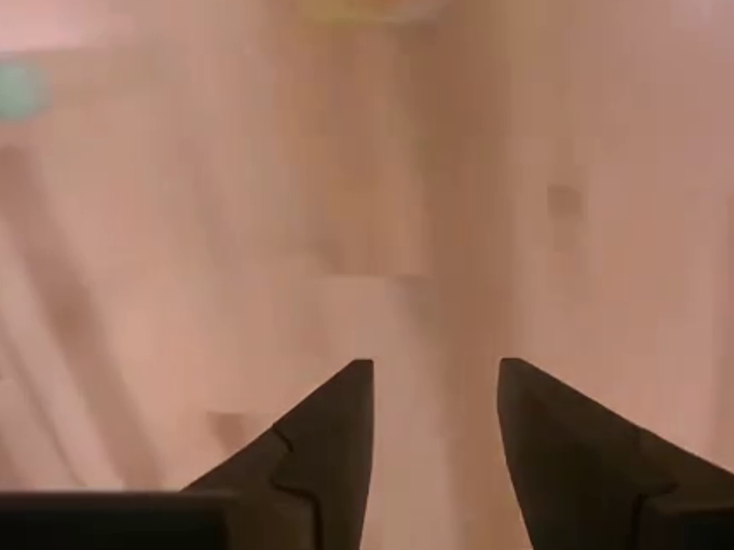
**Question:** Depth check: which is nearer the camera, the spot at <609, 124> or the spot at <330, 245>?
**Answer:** The spot at <609, 124> is nearer.

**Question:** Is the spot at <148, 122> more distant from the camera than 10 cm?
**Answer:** Yes.

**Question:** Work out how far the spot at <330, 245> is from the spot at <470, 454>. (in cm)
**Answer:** Roughly 12.0 cm in a straight line.

